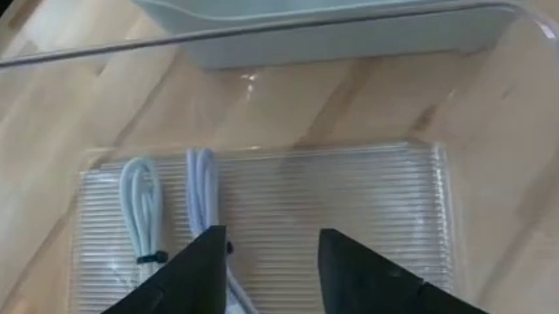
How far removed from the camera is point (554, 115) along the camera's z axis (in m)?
0.25

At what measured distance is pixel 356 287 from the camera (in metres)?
0.08

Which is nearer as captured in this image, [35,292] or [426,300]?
[426,300]

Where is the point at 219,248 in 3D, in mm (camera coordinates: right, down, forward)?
(-13, 20, 92)

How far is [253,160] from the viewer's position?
0.867 feet

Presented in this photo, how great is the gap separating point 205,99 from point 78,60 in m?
0.10

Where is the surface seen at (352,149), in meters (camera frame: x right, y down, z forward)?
(0.043, -0.005, 0.260)

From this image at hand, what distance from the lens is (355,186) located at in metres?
0.25

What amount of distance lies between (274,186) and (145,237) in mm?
84

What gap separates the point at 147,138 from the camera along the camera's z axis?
0.28 metres

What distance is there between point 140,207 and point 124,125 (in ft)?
0.20

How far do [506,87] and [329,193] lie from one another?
120mm

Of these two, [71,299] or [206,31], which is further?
[71,299]

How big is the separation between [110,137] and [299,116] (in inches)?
5.10

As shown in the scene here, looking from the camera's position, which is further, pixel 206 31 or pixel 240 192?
pixel 240 192

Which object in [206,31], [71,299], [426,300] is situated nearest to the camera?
[426,300]

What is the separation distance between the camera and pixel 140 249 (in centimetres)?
24.8

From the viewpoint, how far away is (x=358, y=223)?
243 mm

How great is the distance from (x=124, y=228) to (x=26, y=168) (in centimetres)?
9.1

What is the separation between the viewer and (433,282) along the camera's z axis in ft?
0.78

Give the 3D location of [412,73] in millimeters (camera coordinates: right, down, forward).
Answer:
(80, -51, 269)

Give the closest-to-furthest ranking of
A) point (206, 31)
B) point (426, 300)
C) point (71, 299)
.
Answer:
point (426, 300) → point (206, 31) → point (71, 299)

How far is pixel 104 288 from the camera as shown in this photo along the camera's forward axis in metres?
0.25
